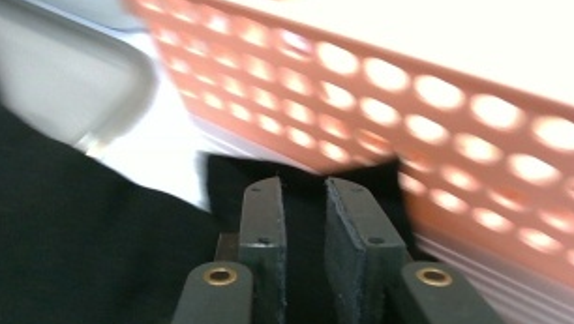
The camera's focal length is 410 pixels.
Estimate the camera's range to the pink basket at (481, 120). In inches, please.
4in
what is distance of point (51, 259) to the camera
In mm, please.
157mm
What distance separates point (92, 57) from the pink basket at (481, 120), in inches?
8in
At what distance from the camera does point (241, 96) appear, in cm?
16cm
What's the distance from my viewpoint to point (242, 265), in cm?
7cm
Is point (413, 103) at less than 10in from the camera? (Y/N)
Y
